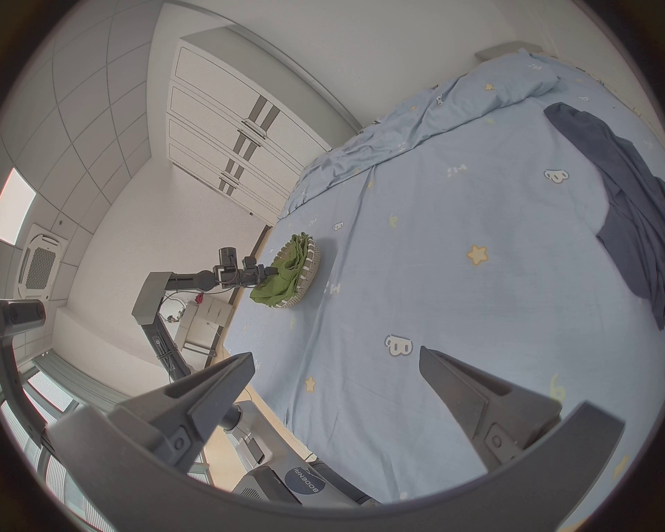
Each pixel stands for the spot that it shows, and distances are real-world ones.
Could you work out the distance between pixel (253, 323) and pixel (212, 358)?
323.5 centimeters
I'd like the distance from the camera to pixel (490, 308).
19.8 centimeters
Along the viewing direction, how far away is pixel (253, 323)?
75.9 centimeters
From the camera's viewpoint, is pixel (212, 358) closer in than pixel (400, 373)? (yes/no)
No
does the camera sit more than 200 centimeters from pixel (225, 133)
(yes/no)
No
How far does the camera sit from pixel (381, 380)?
26.6 centimeters
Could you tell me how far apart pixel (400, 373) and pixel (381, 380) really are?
3.6 centimeters
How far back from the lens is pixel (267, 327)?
64.3 centimeters
